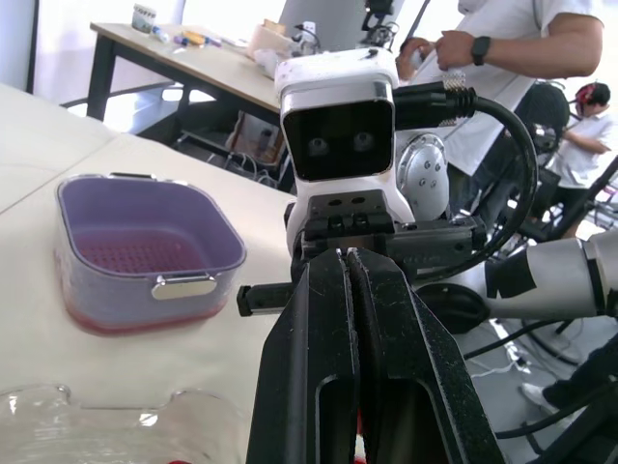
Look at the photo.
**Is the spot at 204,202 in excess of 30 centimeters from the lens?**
yes

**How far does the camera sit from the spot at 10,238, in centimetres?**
34.7

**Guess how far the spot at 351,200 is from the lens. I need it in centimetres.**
16.2

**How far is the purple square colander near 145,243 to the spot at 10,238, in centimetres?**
11.6

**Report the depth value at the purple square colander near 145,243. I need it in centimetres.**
40.2

